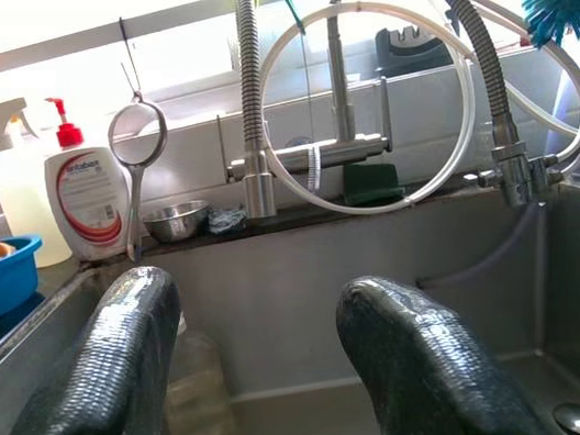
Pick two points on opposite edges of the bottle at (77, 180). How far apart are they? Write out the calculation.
Physical span ≈ 9.1 cm
Opposite edges: (46, 180), (126, 180)
Apparent span = 126 - 46 = 80 px
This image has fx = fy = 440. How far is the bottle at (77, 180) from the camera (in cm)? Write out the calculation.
Depth = focal length · physical span / apparent span = 440 · 9.1 / 80 = 50.0 cm
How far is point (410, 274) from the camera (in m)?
0.519
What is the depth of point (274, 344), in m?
0.558
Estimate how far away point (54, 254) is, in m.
0.552
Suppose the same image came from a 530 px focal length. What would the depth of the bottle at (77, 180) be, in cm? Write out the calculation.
Depth = focal length · physical span / apparent span = 530 · 9.1 / 80 = 60.3 cm
